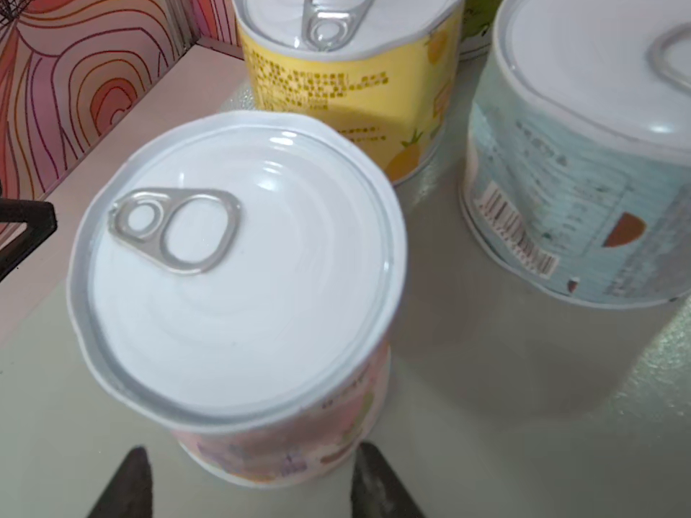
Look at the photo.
(1) Can you measure the point at 542,385 to the point at 567,293, in cm?
Solution: 2.7
(2) nearer the camera? the point at 25,150 or the point at 546,440
Solution: point at 546,440
(3) Depth to the point at 327,323, please. Give it in cm.
Solution: 9.6
(4) Depth reading at the point at 542,385, in cm?
Solution: 15.4
(5) whether the point at 567,293 is farther from the viewer than the point at 209,280
Reply YES or NO.
Solution: YES
(6) How far into the scene is the point at 34,343, counting from the camera, in cm?
Solution: 15.9
